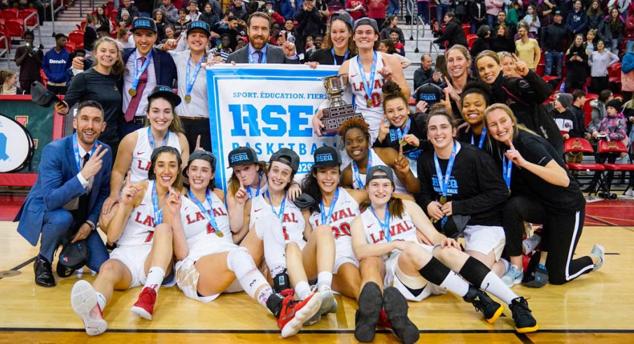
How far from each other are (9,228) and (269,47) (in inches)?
133

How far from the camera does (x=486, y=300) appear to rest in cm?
334

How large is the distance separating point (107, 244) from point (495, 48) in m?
10.2

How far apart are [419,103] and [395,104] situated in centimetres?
52

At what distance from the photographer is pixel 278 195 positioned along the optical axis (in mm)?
3962

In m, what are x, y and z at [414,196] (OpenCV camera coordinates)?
(0.74, 0.18, 4.29)

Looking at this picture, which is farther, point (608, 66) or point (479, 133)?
point (608, 66)

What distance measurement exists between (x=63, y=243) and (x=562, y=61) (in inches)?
503

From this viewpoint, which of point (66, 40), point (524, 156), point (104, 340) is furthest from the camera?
point (66, 40)

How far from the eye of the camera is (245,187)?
4.23 metres

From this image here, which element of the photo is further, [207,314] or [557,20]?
[557,20]

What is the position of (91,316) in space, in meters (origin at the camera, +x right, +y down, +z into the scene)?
(-1.22, 0.78, 3.04)

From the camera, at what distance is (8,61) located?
12.5 meters

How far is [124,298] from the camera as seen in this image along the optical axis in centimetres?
375

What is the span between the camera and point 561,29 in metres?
13.6

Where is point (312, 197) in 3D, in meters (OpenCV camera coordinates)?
(-0.03, 0.18, 3.95)

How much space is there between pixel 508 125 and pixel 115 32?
11.0 meters

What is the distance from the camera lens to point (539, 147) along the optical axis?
392 centimetres

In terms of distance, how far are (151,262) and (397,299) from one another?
1.64 m

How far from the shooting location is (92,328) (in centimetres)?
305

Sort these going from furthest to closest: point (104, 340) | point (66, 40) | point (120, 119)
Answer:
point (66, 40) → point (120, 119) → point (104, 340)

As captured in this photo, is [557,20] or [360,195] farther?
[557,20]

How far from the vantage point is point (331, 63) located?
502cm
